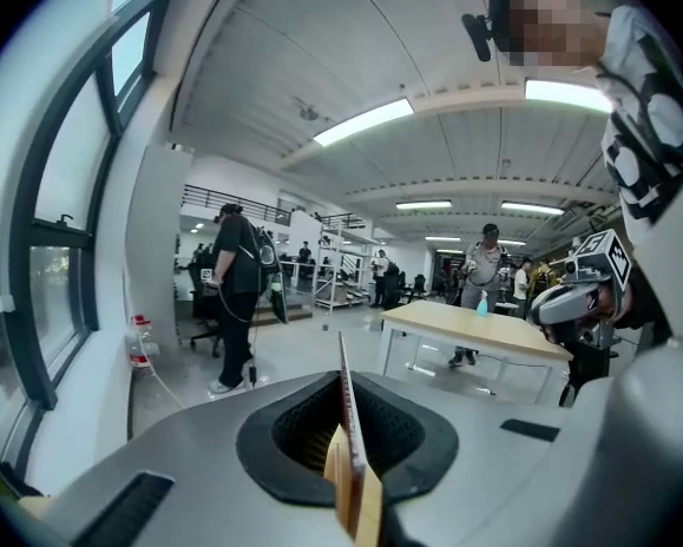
Can you tell how far the spot at (243, 330) is from the camera? Answer: 116 centimeters.
Give me the depth of the spot at (435, 204). Answer: 331 centimeters.
So how far away from us is the spot at (424, 381) in this picture? Answer: 149 centimeters.
Give me the depth of the spot at (360, 138). Answer: 227 centimeters.
From where this photo was taken, how far away is the spot at (204, 335)? Answer: 156 centimeters.
